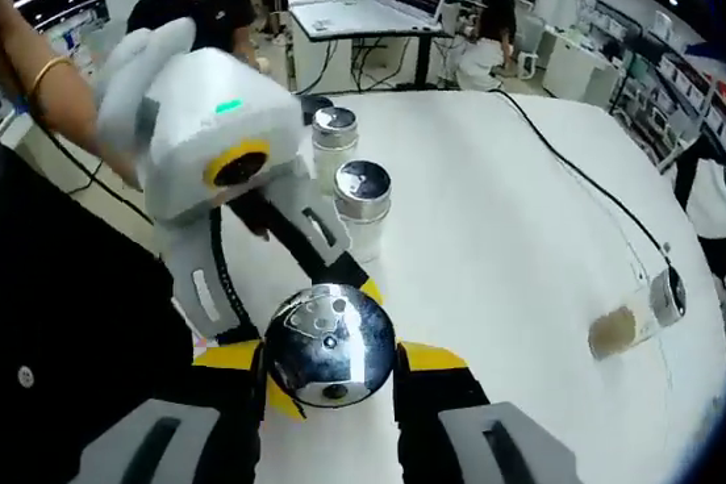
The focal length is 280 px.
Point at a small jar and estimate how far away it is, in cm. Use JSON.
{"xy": [334, 122], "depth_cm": 25.0}
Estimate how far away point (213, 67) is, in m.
0.08
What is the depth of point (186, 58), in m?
0.08
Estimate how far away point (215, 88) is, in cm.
7.8
